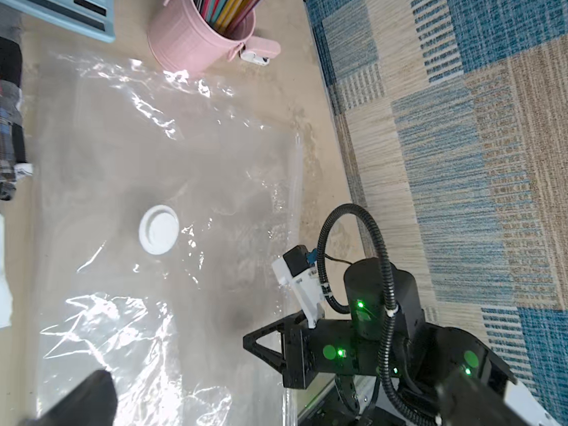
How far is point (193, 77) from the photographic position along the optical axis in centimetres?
47.4

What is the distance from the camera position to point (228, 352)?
475 millimetres

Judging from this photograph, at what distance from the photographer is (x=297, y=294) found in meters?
0.416

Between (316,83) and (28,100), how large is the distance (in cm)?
47.5

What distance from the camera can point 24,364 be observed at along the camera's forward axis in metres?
0.328

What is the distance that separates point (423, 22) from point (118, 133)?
55.1 cm

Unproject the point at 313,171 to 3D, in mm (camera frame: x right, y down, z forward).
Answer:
(56, -74, 634)

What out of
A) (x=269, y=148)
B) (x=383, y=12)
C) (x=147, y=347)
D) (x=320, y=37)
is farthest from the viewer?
(x=320, y=37)

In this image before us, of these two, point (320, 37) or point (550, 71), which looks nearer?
point (550, 71)

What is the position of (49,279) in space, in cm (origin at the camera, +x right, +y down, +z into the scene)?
(-23.3, 6.1, 34.6)

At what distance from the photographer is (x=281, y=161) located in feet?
1.897

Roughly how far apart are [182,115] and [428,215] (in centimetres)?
50.5

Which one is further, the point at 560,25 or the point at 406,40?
the point at 406,40

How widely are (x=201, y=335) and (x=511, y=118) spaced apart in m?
0.574

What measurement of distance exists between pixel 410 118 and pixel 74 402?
692 mm

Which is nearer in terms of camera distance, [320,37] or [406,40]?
[406,40]

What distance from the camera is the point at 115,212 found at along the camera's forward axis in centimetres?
39.2

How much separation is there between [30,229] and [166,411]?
24.1 cm

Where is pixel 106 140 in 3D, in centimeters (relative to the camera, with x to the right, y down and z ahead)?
(-20.3, -7.9, 39.2)

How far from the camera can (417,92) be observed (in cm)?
64.3

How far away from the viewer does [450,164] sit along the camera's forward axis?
2.073 feet

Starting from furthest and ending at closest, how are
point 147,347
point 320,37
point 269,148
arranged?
1. point 320,37
2. point 269,148
3. point 147,347

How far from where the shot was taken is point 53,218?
35.2 centimetres
